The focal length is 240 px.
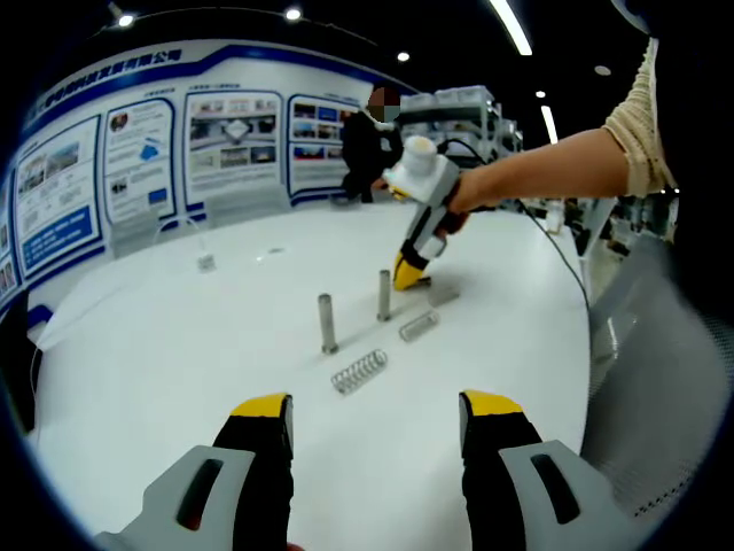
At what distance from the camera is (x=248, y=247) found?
0.563 metres

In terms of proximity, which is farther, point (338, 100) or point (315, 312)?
point (338, 100)

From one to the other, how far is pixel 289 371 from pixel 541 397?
0.746 ft

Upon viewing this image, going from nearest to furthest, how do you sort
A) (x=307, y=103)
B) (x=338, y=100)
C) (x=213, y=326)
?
1. (x=213, y=326)
2. (x=307, y=103)
3. (x=338, y=100)

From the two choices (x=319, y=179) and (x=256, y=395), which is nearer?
(x=256, y=395)

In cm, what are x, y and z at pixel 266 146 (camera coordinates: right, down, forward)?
(-95.0, -123.0, 181.3)

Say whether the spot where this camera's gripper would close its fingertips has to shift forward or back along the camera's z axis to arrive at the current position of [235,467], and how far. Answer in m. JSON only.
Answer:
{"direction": "back", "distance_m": 0.068}

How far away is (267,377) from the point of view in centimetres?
18.9

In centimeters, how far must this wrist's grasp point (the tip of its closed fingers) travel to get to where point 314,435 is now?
6.9

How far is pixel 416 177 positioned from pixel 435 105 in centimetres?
254.4

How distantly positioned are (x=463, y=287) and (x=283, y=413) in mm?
332

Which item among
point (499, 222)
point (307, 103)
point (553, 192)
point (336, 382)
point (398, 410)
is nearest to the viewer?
point (398, 410)

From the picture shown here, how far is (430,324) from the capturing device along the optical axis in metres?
0.269

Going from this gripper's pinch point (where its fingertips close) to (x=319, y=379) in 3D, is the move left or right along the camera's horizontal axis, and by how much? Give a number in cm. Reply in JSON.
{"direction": "left", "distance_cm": 4.8}

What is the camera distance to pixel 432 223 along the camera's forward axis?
28.4 cm

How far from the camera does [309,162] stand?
85.38 inches

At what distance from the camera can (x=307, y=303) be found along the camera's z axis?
1.020ft

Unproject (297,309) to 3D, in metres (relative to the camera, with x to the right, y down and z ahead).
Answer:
(-0.093, 0.035, 0.297)

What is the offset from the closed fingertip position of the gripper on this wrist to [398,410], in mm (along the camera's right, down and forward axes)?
(17, 38, 48)

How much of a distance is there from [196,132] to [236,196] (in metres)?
1.243

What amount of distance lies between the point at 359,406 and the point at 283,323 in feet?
0.473

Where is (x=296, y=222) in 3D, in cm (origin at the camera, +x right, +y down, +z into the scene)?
(-28.0, -22.4, 86.2)

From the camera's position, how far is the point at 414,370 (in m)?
0.204

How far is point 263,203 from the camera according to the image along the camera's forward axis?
3.416 ft

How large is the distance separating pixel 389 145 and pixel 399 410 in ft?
5.272

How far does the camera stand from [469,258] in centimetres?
48.5

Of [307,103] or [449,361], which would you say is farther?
[307,103]
